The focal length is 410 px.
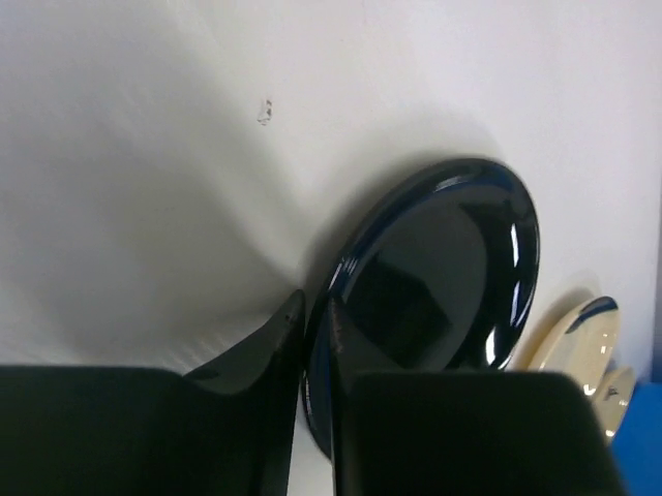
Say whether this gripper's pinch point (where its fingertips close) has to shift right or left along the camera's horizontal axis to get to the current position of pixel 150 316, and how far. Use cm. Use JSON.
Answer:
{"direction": "left", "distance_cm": 4.7}

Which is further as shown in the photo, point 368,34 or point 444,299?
point 444,299

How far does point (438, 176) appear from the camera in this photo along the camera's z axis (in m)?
0.160

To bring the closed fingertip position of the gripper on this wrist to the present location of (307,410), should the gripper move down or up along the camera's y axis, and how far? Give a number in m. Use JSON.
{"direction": "down", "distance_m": 0.042}

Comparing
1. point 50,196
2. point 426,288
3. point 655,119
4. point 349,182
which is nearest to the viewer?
point 50,196

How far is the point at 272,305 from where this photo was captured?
0.469 ft

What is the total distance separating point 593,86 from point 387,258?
0.177m

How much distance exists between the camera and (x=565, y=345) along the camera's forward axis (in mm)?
328

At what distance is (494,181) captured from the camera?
180mm

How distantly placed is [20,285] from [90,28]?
0.204 ft

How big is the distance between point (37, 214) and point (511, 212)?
0.186 m

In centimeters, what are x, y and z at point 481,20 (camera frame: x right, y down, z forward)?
(6.1, -9.3, 16.2)

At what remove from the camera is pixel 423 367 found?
7.81 inches

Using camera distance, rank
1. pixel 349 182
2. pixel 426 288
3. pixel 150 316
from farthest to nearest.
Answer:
pixel 426 288 → pixel 349 182 → pixel 150 316

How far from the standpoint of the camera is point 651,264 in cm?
41.6

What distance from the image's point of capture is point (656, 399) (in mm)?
523

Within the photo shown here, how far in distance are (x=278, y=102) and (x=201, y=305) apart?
0.067m

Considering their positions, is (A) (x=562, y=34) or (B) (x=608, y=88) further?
(B) (x=608, y=88)

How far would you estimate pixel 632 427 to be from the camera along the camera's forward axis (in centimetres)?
51.5

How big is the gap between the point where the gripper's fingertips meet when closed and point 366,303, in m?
0.024

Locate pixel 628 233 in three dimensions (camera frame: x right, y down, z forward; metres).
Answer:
(0.254, -0.016, 0.343)

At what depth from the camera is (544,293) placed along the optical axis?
278 mm

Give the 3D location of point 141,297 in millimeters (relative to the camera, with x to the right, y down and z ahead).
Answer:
(-54, 13, 115)

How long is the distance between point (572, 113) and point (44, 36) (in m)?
0.245

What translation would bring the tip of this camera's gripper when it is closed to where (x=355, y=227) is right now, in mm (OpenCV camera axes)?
(15, -26, 5)
